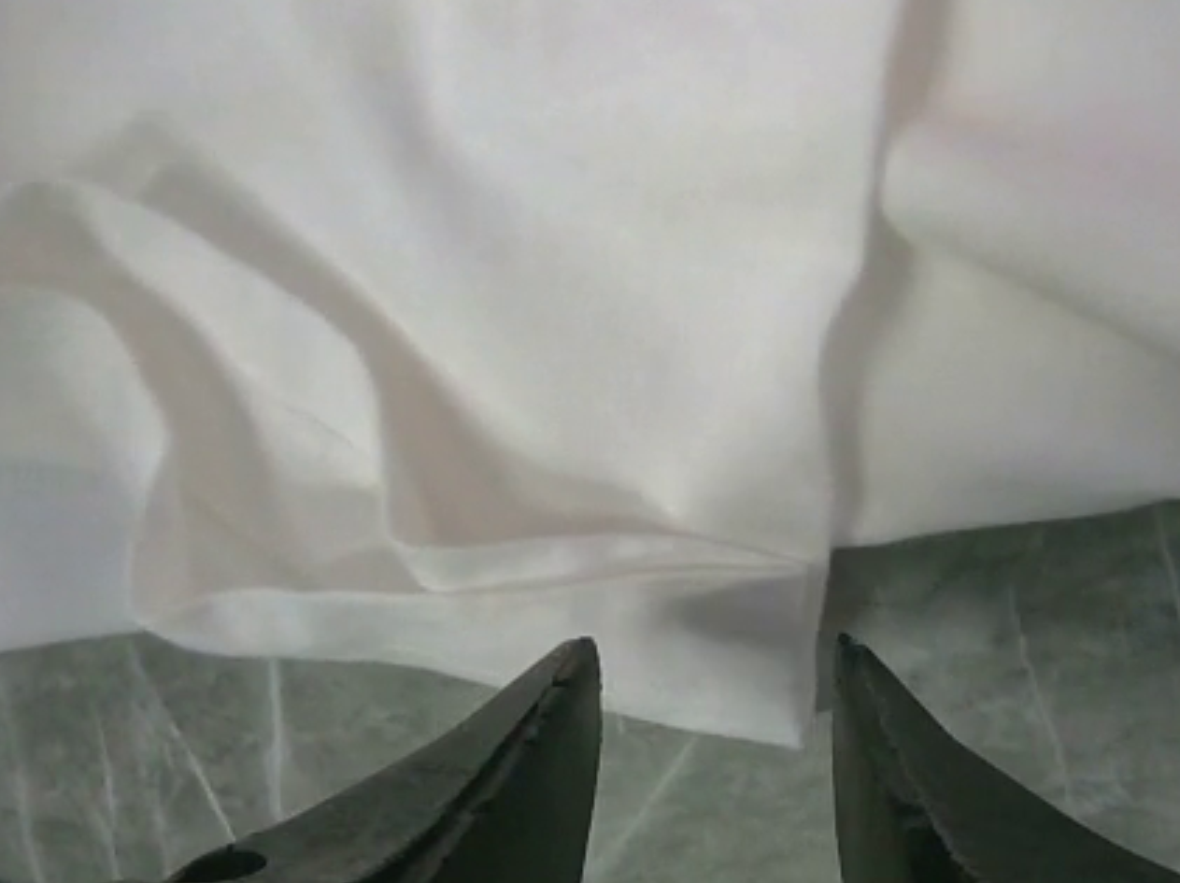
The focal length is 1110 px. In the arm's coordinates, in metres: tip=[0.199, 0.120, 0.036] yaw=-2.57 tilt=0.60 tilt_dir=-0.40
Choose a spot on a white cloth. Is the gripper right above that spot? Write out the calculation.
White cloth: at (452, 267)
Where the gripper would land: (746, 632)
Gap right in the picture ≈ -0.047 m
Gap up in the picture ≈ 0.049 m
Picture right, in the arm's axes = (cos(yaw), sin(yaw)) = (cos(-2.57), sin(-2.57)) = (-0.841, -0.541)
Picture up, in the arm's axes = (-sin(yaw), cos(yaw)) = (0.541, -0.841)
Move = gap right × picture right + gap up × picture up = -0.047 × (-0.841, -0.541) + 0.049 × (0.541, -0.841) = (0.066, -0.016) m
Goal = tip + move = (0.199, 0.120) + (0.066, -0.016) = (0.265, 0.104) m
Distance to move = √(0.066² + (-0.016)²) = 0.068 m
Lined up (within 0.02 m)? 0.068 ≥ 0.02, so no
